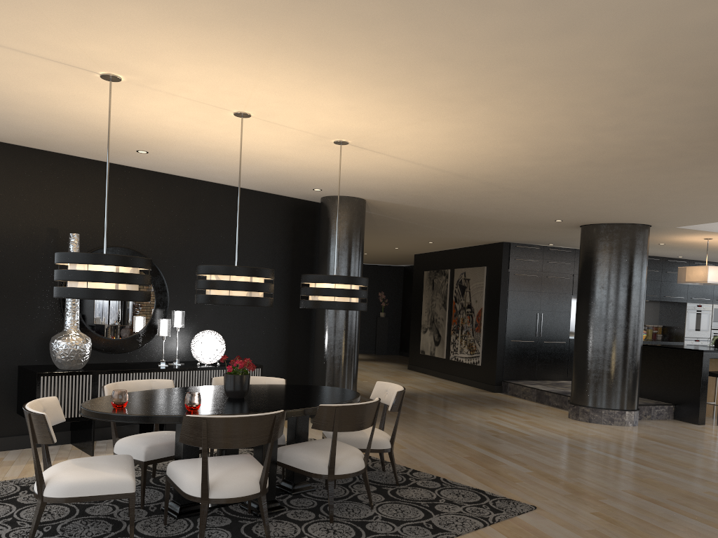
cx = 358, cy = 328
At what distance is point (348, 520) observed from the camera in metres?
4.14

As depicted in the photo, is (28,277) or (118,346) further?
(118,346)

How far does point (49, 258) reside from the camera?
5722mm

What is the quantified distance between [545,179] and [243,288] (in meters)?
3.31

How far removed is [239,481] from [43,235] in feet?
11.4

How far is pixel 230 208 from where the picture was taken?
274 inches

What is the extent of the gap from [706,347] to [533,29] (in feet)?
27.4

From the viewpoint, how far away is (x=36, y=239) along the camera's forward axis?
564 centimetres

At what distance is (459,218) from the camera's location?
8.64 m

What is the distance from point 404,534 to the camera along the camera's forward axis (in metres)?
3.94

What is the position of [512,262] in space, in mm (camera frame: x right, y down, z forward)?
(2783, -1193, 11192)

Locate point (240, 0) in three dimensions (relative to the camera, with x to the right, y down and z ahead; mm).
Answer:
(-508, -1404, 2647)

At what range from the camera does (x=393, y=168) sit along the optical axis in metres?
5.71

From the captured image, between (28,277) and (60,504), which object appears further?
(28,277)

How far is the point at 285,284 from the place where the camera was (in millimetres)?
7538

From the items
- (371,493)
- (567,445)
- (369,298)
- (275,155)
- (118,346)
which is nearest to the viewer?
(371,493)

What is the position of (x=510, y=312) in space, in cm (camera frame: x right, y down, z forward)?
(276, -29, 1123)

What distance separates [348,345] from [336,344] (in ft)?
0.45

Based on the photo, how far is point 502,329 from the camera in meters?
11.2

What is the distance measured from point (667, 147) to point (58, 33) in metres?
4.06

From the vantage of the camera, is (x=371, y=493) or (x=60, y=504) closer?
(x=60, y=504)

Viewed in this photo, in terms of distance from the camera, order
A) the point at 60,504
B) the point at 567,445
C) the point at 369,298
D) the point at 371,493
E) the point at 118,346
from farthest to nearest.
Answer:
the point at 369,298 → the point at 567,445 → the point at 118,346 → the point at 371,493 → the point at 60,504

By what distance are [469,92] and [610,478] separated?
12.4ft
